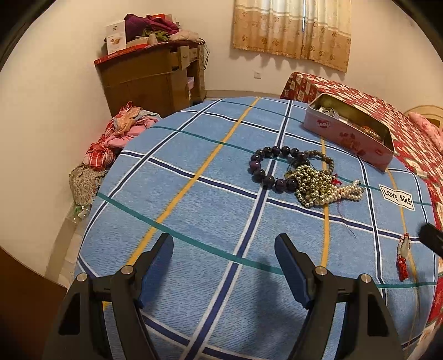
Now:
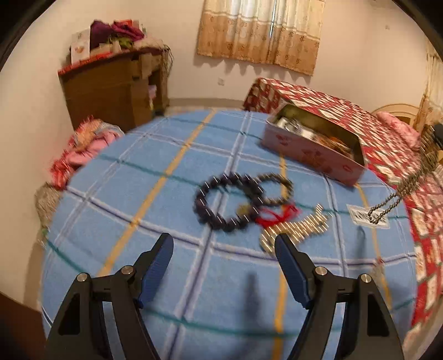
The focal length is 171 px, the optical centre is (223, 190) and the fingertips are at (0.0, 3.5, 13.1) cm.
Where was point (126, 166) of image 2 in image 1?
[183, 134]
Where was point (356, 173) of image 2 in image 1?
[387, 158]
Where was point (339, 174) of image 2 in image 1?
[372, 158]
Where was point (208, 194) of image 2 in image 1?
[262, 160]
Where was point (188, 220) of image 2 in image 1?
[244, 179]
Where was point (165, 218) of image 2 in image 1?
[224, 175]
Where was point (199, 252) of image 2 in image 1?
[256, 203]
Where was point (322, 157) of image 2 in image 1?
[357, 141]
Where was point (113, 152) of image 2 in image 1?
[167, 124]
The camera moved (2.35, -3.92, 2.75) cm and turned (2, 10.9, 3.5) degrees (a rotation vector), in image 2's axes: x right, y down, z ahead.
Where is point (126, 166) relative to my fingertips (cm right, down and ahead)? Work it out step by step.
In image 1: (183, 134)
Lens distortion: large, but it has little effect on this depth
Corrected for the turn = (183, 134) rotated by (-2, -10.9, -3.5) degrees = (144, 141)
Parallax in y = 141 - 166 = -25 px
Pixels from centre = 141 - 190 = -49 px
Depth = (focal length * move down - pixels from centre * move ahead) / parallax = (171 * (-3.92) - (-49) * 2.75) / (-25) = (-670.32 - (-134.75)) / (-25) = -535.57 / (-25) = 21.4 cm
Right of the camera ~ -13.8 cm
Down from the camera ~ -3.4 cm
From the fingertips = (right, down, depth) - fingertips = (-13.8, -3.4, 21.4) - (0.0, 3.5, 13.1) = (-13.8, -6.9, 8.3) cm
Would closing now pinch that exact spot? no
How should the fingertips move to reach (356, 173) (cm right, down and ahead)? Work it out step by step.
In image 1: (387, 158)
Lens distortion: too large to triangulate
Depth ~ 22.0 cm
Right of the camera ~ 22.3 cm
Down from the camera ~ -2.9 cm
From the fingertips = (right, down, depth) - fingertips = (22.3, -2.9, 22.0) - (0.0, 3.5, 13.1) = (22.3, -6.4, 8.9) cm
Would closing now pinch that exact spot? no
